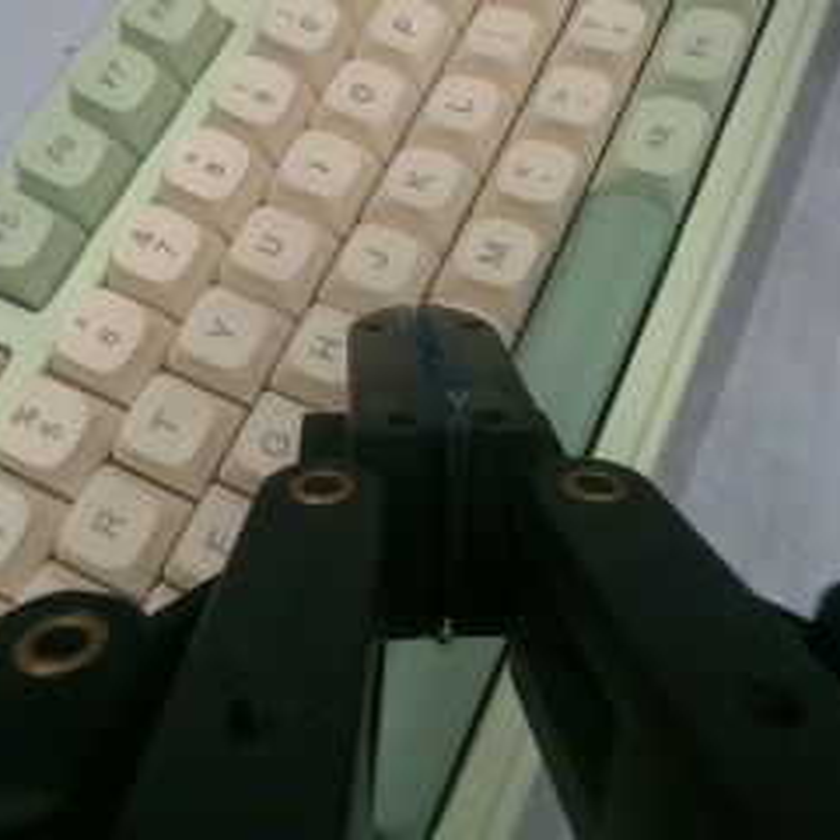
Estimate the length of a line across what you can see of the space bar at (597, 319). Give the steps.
Actual span ≈ 1.6 cm
Edge pixels: (545, 299), (632, 334)
Apparent span = √((632 - 545)² + (334 - 299)²) = 94 px
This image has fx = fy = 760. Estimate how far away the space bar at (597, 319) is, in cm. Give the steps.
Distance from the camera = focal length × actual span / apparent span = 760 × 1.6 / 94 = 12.9 cm
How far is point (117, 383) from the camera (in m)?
0.131
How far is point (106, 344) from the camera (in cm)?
13.2
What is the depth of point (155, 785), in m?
0.047
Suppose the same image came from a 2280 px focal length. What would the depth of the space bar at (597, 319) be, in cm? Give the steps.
Distance from the camera = focal length × actual span / apparent span = 2280 × 1.6 / 94 = 38.8 cm
